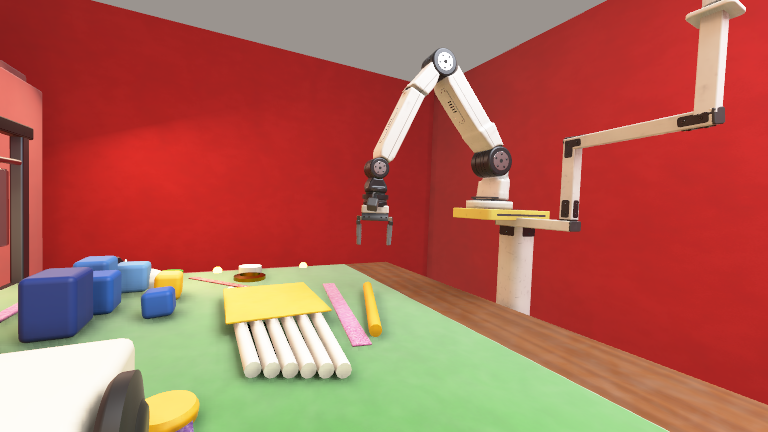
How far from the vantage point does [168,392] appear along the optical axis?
416 mm

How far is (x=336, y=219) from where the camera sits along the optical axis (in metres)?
2.737

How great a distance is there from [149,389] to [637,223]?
79.12 inches

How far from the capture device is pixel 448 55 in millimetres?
853

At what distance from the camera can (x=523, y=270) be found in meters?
0.990

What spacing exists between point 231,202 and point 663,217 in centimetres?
261.2

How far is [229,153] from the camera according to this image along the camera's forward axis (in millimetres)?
2326

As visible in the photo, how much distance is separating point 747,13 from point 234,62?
2.786 meters

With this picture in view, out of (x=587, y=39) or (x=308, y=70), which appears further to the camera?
(x=308, y=70)

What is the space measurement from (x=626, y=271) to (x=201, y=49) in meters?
2.983

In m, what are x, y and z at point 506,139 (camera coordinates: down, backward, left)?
(-0.569, -2.353, -0.911)

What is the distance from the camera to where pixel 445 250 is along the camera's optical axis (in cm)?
295.6

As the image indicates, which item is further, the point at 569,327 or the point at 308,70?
the point at 308,70

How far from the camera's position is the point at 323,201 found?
8.777 ft

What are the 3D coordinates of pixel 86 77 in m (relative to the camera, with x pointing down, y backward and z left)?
(-0.850, -1.940, 1.825)

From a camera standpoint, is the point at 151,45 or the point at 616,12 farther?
the point at 151,45

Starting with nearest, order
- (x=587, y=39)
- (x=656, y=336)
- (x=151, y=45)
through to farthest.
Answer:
(x=656, y=336) < (x=587, y=39) < (x=151, y=45)

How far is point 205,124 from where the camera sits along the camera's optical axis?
2246 millimetres

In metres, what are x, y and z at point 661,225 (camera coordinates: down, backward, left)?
(0.046, -1.525, -1.338)

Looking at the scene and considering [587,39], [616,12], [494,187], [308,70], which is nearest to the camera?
[494,187]

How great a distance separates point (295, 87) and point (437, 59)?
6.488 feet

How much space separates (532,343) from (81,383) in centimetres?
75.2

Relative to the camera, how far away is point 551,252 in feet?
6.635
